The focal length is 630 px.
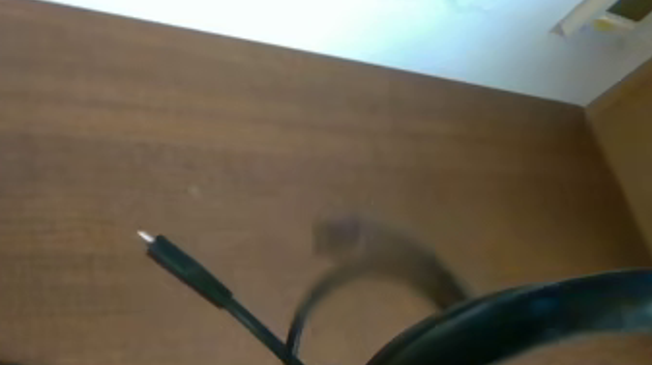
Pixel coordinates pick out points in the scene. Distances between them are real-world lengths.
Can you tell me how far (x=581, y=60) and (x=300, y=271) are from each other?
579mm

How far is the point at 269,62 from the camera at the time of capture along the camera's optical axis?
711 millimetres

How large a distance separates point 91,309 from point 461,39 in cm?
54.9

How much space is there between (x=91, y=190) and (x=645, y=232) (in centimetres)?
80.5

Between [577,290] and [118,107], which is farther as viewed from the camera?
[118,107]

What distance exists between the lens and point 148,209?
1.793 feet

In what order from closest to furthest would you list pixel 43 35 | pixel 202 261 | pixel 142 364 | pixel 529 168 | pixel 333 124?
pixel 142 364 < pixel 202 261 < pixel 43 35 < pixel 333 124 < pixel 529 168

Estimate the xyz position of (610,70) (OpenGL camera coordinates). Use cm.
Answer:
(44.6, 17.6, -95.2)

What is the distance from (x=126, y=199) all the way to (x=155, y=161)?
49 mm

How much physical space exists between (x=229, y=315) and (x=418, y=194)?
28.6 centimetres

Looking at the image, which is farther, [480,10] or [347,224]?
[480,10]

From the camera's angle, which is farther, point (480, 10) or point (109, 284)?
point (480, 10)

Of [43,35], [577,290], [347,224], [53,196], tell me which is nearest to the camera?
[577,290]

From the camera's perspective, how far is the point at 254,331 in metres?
0.535

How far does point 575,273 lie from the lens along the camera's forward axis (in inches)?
31.48

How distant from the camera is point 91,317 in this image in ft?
1.571

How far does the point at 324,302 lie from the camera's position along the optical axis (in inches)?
23.06

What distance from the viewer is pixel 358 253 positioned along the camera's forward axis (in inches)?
25.02

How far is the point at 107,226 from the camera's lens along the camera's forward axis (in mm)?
521

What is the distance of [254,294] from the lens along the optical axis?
1.822 ft

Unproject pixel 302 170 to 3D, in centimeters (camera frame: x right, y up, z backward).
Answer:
(-2.3, 1.2, -65.4)

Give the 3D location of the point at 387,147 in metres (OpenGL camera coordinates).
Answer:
(0.074, 0.041, -0.738)

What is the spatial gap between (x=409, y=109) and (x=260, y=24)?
21.9 centimetres
